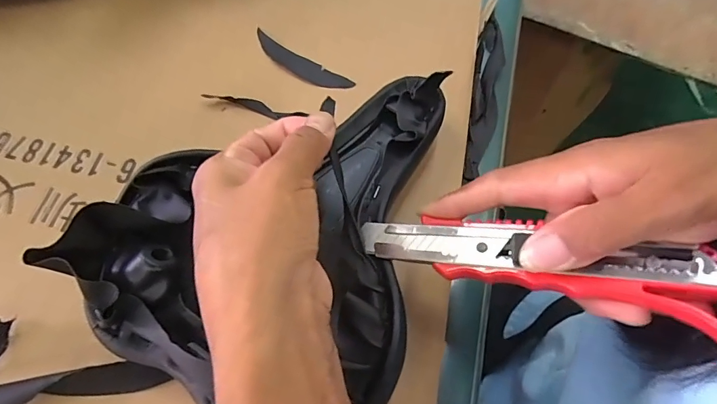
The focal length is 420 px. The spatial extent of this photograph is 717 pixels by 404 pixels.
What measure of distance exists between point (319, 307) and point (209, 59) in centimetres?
25.5

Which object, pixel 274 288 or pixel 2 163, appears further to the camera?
pixel 2 163

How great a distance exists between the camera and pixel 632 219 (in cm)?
16.0

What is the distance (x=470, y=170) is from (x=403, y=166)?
0.251 feet

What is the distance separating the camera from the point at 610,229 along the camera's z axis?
163 mm

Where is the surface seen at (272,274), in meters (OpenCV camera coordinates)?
(-0.031, 0.026, 0.152)

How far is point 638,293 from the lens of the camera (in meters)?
0.169

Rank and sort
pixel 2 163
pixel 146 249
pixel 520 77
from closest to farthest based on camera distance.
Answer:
pixel 146 249 < pixel 2 163 < pixel 520 77

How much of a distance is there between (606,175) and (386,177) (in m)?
0.123

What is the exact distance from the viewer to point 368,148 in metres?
0.278

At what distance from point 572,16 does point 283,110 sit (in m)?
0.556

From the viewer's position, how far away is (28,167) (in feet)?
0.963

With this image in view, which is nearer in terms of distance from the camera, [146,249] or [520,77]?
[146,249]

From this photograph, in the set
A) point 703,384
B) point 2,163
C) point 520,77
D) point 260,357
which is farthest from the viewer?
point 520,77

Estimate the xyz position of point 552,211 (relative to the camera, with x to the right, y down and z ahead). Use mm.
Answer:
(90, 5, 197)

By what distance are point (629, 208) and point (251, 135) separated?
171 millimetres

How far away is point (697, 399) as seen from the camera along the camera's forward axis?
164mm

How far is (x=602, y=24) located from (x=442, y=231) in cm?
61.4

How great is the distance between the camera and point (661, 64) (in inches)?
24.38

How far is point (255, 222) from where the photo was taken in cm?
15.4

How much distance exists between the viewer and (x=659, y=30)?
0.647m

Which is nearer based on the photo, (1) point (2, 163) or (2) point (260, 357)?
(2) point (260, 357)

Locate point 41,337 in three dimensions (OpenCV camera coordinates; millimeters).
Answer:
(-185, 79, 248)
